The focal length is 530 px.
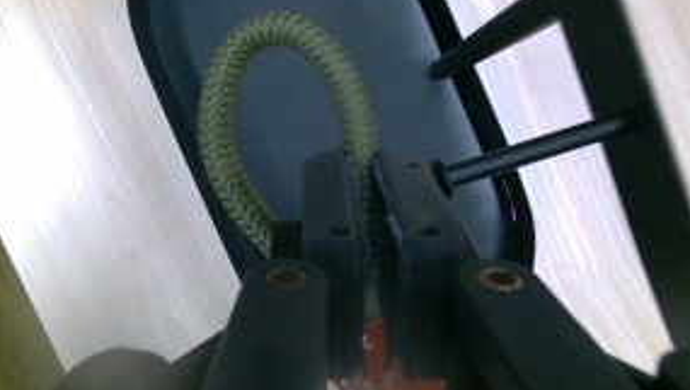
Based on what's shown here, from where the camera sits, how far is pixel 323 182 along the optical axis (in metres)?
0.10

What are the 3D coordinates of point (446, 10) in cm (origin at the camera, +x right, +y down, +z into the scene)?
(5.2, -9.5, 26.9)

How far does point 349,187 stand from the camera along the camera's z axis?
0.309 feet

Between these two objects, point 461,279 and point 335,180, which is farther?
point 335,180

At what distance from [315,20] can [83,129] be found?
14.7cm

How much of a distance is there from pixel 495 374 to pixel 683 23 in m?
0.31

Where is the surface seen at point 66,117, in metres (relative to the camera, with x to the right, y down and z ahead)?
(-0.161, -0.045, 0.292)

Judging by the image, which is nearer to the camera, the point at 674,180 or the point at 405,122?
the point at 674,180

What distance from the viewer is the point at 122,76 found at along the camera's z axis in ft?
0.95

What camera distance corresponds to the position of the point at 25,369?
0.36 meters

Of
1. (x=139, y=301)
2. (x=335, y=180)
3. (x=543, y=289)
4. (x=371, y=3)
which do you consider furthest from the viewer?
(x=139, y=301)

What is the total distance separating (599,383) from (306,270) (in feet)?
0.12

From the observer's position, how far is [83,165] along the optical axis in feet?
0.97

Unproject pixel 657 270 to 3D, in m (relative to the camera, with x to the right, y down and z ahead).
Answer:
(0.070, 0.017, 0.123)

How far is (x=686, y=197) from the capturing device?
0.343 ft

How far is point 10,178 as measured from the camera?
295mm

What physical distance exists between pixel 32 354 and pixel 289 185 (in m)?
0.23

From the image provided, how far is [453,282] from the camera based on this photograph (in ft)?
0.25

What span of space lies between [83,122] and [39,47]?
5.0 cm

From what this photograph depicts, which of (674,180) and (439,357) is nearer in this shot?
(439,357)

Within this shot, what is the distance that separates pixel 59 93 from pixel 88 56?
2.7cm

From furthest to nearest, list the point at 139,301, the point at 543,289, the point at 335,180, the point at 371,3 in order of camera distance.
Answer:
the point at 139,301, the point at 371,3, the point at 335,180, the point at 543,289

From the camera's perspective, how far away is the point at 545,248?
0.31 meters
